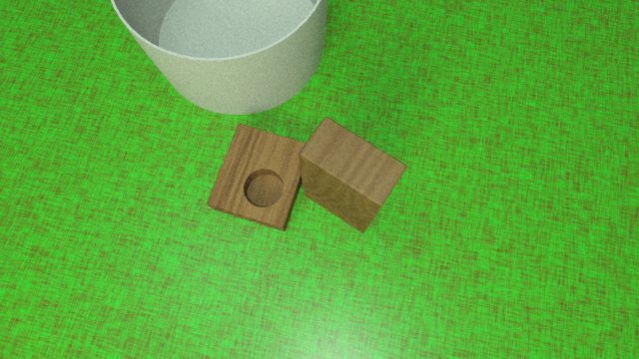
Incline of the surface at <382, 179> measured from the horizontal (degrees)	0°
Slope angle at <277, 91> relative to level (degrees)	87°
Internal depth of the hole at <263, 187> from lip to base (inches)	0.6 in
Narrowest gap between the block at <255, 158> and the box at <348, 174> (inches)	0.2 in
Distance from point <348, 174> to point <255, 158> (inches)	4.2 in
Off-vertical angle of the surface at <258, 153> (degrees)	90°
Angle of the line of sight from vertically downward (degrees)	16°
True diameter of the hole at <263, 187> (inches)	1.1 in
